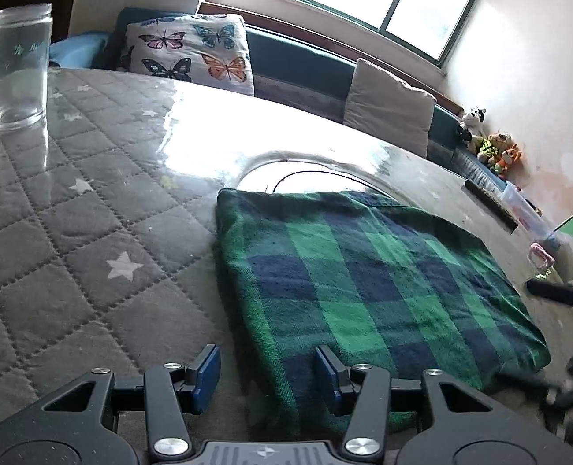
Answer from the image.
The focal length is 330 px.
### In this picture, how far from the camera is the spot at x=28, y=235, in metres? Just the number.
0.175

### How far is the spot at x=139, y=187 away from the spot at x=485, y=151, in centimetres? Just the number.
232.4

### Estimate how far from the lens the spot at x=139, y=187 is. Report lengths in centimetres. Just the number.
25.5

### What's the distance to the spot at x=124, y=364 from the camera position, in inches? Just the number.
5.7

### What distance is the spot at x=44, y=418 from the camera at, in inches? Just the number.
2.1

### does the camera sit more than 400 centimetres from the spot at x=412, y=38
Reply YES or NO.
NO

